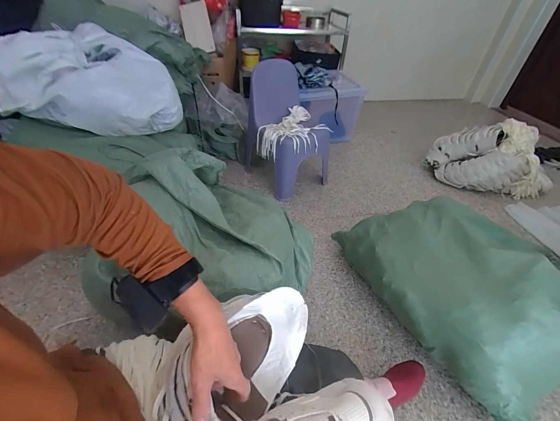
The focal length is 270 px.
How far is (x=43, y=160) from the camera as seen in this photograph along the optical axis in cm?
25.4

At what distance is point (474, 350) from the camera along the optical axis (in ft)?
2.17

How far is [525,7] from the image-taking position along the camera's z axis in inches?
71.20

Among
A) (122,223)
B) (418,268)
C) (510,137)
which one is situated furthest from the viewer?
(510,137)

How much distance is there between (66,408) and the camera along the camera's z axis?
250mm

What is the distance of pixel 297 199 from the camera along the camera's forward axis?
4.714 ft

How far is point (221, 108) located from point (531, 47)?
222.8 centimetres

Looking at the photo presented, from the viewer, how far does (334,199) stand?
4.695 ft

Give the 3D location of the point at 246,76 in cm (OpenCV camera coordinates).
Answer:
(-22.9, -92.9, 186.2)

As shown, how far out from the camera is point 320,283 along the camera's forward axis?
3.468ft

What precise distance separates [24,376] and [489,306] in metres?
0.88

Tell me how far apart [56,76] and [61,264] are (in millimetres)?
697

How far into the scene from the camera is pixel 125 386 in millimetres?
395

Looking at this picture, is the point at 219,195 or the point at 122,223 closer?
the point at 122,223

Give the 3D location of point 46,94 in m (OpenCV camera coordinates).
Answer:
(-0.835, -0.414, 0.962)

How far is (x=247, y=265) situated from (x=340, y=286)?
55.3 centimetres

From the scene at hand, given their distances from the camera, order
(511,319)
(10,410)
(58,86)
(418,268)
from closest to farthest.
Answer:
(10,410), (511,319), (418,268), (58,86)

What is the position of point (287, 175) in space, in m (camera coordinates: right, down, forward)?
(0.039, -0.187, 1.448)

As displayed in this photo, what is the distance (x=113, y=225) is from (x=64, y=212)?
54 mm

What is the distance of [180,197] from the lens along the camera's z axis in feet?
2.11

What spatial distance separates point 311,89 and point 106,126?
1.05 meters

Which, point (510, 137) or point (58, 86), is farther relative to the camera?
point (510, 137)

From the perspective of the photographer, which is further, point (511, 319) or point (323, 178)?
point (323, 178)
